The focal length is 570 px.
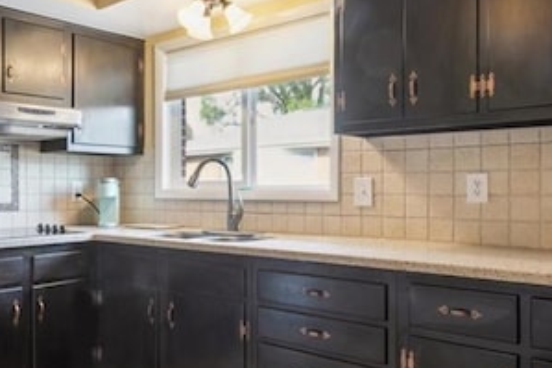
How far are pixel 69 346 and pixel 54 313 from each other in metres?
0.23

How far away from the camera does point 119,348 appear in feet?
10.1

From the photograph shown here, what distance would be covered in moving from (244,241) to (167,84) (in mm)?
1530

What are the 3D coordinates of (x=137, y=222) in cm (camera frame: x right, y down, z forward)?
(-100, 28, 396)

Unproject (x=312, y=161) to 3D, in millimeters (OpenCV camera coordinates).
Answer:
(184, -122, 3249)

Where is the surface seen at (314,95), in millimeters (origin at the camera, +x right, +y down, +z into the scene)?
(194, -492, 3271)

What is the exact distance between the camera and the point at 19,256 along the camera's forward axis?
9.10 ft

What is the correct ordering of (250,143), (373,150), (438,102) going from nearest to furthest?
(438,102)
(373,150)
(250,143)

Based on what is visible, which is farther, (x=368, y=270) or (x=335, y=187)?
(x=335, y=187)

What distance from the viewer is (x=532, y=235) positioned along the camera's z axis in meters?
2.52

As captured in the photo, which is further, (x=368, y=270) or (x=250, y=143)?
(x=250, y=143)

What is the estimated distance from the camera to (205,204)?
11.9 feet

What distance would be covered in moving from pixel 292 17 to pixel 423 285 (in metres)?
1.73

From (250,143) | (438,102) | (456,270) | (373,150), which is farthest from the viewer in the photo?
(250,143)

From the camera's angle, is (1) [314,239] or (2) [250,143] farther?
(2) [250,143]

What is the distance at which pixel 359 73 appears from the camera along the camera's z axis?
2609 millimetres

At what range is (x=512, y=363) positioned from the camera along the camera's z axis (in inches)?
77.1

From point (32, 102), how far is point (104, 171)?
0.98 m

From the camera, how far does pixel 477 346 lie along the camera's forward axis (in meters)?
2.01

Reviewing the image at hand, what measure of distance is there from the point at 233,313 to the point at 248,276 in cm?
20

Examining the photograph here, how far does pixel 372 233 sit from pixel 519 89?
973mm

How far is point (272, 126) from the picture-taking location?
3.42m

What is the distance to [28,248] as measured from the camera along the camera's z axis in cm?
282
